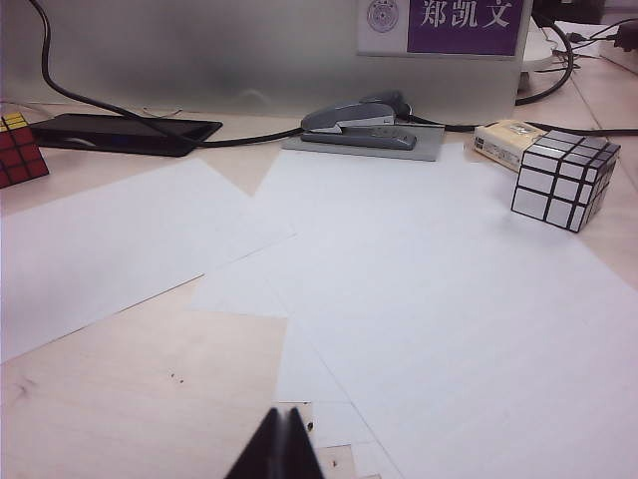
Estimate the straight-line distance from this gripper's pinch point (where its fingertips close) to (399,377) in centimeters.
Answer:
18.0

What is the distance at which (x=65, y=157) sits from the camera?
1.796 ft

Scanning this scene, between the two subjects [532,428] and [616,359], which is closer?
[532,428]

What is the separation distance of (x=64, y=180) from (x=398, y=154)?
0.366 metres

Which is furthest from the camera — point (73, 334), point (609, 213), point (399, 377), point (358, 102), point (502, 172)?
point (358, 102)

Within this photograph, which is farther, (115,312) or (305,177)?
(305,177)

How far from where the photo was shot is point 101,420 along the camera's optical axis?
249mm

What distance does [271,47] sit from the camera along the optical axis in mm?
582

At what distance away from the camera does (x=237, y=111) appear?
64.9cm

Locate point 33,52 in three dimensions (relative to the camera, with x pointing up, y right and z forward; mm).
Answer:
(278, -436, 678)

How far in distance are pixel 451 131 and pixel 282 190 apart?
0.774 feet

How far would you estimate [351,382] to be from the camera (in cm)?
26.2

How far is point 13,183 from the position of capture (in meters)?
0.492

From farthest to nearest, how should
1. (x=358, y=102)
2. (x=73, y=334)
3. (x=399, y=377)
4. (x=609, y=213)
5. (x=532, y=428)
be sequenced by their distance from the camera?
1. (x=358, y=102)
2. (x=609, y=213)
3. (x=73, y=334)
4. (x=399, y=377)
5. (x=532, y=428)

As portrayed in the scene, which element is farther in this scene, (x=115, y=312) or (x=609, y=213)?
(x=609, y=213)

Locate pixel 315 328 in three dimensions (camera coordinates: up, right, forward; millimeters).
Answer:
(-60, -6, 297)

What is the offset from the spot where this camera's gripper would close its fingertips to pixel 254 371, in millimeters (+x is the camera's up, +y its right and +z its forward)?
(-43, -33, 175)

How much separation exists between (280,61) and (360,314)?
1.334 ft

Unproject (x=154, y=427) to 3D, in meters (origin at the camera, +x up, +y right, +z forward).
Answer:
(-0.101, -0.091, 0.244)

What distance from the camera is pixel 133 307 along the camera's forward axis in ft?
1.058

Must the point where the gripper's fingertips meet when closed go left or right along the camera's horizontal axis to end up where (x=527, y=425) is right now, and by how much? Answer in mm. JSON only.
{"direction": "right", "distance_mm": 113}

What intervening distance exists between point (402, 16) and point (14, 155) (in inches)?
17.60

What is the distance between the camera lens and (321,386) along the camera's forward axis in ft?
0.853

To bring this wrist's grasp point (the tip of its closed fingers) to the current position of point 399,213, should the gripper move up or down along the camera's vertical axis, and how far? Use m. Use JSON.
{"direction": "up", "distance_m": 0.060}

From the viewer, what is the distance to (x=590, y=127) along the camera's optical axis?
0.545m

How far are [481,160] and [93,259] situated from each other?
0.389 meters

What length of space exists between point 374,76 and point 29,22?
505mm
